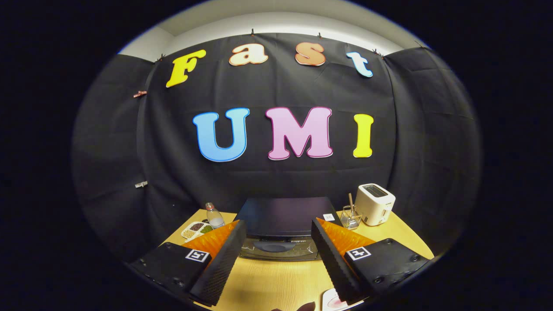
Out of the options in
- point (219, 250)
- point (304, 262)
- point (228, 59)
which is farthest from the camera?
point (228, 59)

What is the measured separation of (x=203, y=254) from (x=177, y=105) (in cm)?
98.1

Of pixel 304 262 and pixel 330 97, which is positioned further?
pixel 330 97

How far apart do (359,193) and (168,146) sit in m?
1.137

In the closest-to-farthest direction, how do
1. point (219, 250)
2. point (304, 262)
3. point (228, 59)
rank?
point (219, 250), point (304, 262), point (228, 59)

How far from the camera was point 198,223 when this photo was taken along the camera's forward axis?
56.7 cm

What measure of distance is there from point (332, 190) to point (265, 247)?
0.621 metres

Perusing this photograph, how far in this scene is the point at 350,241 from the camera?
81 mm

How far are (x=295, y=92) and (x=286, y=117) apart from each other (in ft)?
0.597

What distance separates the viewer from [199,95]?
0.706m

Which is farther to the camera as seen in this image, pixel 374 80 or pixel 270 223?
pixel 374 80

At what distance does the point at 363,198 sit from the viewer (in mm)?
563

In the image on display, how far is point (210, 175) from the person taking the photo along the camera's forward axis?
30.22 inches

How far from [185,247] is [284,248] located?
0.988 feet

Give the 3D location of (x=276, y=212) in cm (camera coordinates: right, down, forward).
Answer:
(-0.2, 21.5, 43.6)

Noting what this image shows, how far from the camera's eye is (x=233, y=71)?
0.697 meters

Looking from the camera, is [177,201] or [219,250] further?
[177,201]

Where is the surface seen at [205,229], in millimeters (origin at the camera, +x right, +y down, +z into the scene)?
(-343, 397, 534)

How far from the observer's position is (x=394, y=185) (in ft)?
2.541

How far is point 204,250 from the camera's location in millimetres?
73

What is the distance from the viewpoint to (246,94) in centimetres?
72.1

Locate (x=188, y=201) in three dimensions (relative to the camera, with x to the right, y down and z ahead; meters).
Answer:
(-0.597, 0.346, 0.779)

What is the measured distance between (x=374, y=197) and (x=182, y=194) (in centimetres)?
109.1
